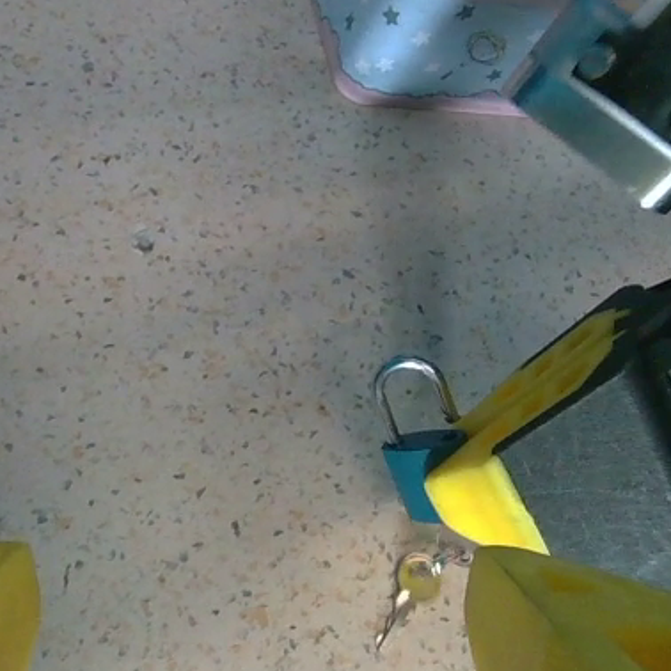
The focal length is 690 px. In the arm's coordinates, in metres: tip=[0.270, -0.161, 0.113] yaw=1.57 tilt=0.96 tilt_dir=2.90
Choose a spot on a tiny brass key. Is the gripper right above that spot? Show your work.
Tiny brass key: pixel (407, 584)
Spot straight below the gripper: (127, 613)
Offset right in the picture ≈ 0.083 m
Offset up in the picture ≈ 0.010 m
Picture right, in the arm's axes = (cos(yaw), sin(yaw)) = (cos(1.57), sin(1.57)) = (0.001, 1.000)
Picture up, in the arm's axes = (-sin(yaw), cos(yaw)) = (-1.000, 0.001)
Move = offset right × picture right + offset up × picture up = 0.083 × (0.001, 1.000) + 0.010 × (-1.000, 0.001) = (-0.010, 0.083) m
Target = tip + move = (0.270, -0.161) + (-0.010, 0.083) = (0.260, -0.078) m
Distance to move = √((-0.010)² + 0.083²) = 0.084 m
Lined up (within 0.02 m)? 0.084 ≥ 0.02, so no
